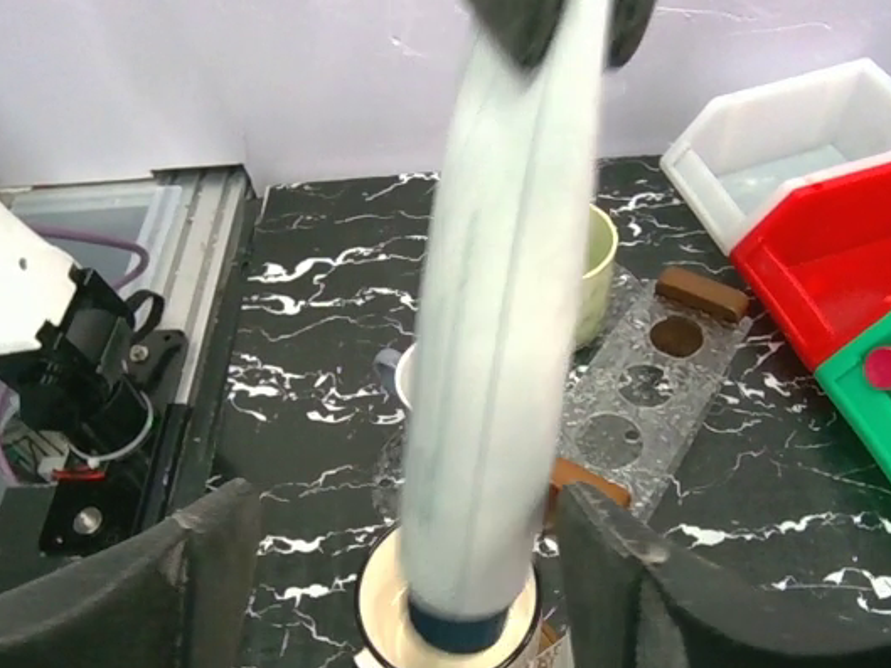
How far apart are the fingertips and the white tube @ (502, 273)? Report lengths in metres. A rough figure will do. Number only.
0.06
